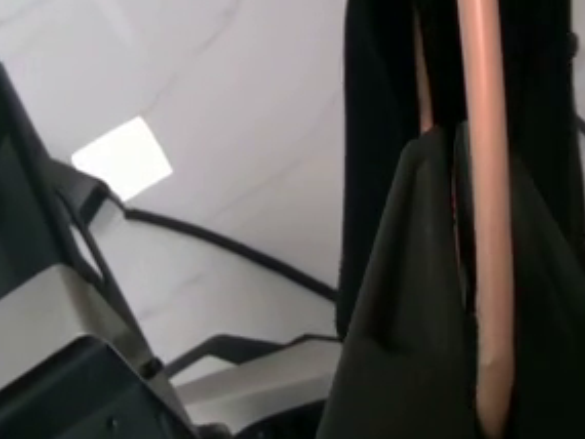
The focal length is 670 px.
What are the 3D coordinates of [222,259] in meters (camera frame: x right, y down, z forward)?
(-0.117, 0.068, 1.221)

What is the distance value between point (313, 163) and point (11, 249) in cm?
85.6

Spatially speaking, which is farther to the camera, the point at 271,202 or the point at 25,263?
the point at 271,202

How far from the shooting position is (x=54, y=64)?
1.455 meters

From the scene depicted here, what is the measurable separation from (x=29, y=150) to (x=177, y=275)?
0.775 m

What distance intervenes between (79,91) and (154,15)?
0.226 meters

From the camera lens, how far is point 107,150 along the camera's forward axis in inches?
53.25

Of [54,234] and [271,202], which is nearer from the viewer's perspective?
[54,234]

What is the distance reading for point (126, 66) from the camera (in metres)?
1.421

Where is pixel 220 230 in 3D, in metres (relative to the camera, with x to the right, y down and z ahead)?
(-0.123, 0.018, 1.242)

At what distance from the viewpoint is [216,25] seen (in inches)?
55.90

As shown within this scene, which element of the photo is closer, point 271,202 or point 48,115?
point 271,202

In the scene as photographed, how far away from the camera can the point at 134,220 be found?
1.287 m

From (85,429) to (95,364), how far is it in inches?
1.52

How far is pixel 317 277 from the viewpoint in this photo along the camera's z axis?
3.843 ft

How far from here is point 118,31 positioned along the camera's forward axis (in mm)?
1457

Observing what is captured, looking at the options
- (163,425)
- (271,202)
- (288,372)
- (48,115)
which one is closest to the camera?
(163,425)

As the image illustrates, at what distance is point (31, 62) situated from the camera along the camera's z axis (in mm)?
1468

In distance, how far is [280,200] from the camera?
1242mm

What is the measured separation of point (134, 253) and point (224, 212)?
17.6cm

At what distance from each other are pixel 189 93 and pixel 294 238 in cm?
39.0

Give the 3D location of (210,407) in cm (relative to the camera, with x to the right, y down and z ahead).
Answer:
(-9.9, 23.6, 89.2)

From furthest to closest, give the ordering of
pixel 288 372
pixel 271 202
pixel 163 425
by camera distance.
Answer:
pixel 271 202 > pixel 288 372 > pixel 163 425
